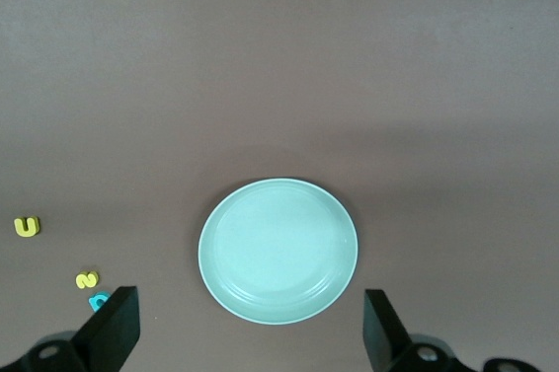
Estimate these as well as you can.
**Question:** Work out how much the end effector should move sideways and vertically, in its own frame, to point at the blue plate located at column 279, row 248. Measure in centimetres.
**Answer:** You'd move 1.3cm to the right and 9.4cm down.

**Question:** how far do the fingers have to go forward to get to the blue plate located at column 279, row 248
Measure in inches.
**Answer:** Close to 12.6in.

